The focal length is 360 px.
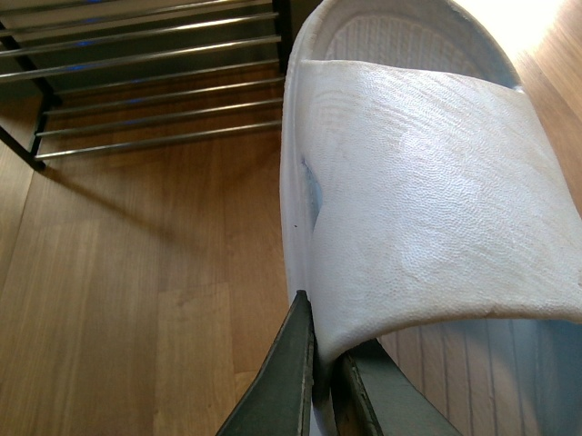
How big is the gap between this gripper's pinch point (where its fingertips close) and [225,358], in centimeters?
42.3

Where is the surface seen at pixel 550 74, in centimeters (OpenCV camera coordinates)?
(54.1, -30.8, 74.8)

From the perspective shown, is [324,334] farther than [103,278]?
No

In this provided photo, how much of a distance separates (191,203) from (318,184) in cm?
54.1

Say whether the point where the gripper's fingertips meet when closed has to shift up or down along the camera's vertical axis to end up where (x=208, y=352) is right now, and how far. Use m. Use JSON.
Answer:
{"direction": "down", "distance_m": 0.153}

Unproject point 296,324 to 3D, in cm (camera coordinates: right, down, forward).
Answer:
(0.1, 2.2, 7.7)

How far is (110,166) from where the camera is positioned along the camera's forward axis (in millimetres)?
654

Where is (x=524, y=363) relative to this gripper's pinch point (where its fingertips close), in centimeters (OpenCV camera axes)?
(6.8, 2.3, 1.6)

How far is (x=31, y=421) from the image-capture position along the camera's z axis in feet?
1.501

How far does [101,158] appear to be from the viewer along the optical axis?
66.5 cm

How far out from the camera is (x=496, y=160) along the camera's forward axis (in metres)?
0.087

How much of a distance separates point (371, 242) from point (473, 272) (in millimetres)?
20

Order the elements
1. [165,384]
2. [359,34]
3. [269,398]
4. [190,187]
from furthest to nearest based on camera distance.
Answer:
[190,187], [165,384], [359,34], [269,398]

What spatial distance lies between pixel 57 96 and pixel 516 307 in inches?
36.06

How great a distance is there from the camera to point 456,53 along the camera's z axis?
0.486 ft

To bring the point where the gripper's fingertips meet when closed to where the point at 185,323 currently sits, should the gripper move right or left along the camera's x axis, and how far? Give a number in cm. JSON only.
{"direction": "left", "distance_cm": 15.5}

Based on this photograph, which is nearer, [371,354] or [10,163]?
[371,354]

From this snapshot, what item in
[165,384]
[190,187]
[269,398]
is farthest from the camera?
[190,187]

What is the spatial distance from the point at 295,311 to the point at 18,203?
0.718m

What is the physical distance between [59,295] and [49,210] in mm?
164

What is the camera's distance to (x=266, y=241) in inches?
22.32

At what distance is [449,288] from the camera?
67 mm

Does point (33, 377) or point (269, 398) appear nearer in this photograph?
point (269, 398)

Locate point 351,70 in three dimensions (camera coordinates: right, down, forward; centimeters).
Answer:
(1.7, -4.2, 9.9)

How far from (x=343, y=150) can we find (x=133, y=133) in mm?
702

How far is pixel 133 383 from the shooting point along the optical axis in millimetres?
471

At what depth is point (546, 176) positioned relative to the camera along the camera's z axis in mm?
92
